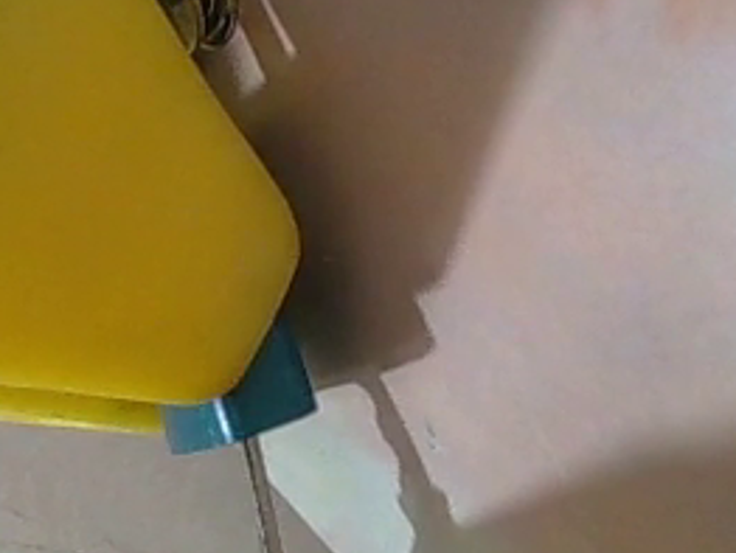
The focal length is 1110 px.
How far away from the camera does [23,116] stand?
5.9cm

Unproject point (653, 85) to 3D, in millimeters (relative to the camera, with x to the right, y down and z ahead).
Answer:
(14, -10, 57)

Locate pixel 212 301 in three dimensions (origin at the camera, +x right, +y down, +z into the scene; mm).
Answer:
(-11, 2, 75)

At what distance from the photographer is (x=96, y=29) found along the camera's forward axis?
0.062 m

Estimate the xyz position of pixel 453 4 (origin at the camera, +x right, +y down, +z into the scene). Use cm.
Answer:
(0.5, -1.6, 6.7)

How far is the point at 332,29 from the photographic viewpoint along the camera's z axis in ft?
0.258

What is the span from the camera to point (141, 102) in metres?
0.066

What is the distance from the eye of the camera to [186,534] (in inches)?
8.73

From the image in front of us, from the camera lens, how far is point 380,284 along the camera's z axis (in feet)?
0.273

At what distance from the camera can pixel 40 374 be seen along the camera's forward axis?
65 mm

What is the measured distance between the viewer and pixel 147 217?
0.224 feet

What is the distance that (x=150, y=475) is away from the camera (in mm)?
236
